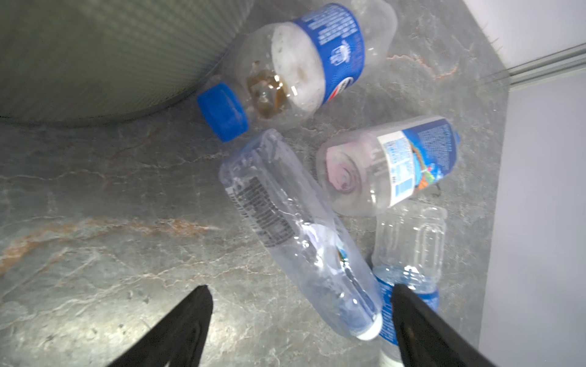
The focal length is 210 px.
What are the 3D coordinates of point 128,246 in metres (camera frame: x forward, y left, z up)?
(0.128, 0.105, -0.039)

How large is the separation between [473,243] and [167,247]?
1.504ft

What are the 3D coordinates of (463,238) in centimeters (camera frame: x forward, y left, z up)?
(34.4, -27.9, -9.0)

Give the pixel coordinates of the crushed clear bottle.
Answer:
[295,229]

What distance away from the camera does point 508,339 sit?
0.360 metres

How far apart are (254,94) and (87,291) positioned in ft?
0.478

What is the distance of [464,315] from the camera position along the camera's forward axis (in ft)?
1.137

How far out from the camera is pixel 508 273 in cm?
37.9

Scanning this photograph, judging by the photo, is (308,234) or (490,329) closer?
(308,234)

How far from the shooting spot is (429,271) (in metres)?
0.184

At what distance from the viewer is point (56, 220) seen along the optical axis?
0.371ft

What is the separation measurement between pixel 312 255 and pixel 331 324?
0.224ft

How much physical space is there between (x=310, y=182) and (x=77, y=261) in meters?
0.142

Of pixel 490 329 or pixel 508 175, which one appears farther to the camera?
pixel 508 175

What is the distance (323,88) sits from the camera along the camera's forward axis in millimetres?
139

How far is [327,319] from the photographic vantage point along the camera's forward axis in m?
0.159

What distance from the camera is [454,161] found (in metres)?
0.195

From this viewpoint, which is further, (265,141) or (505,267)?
(505,267)
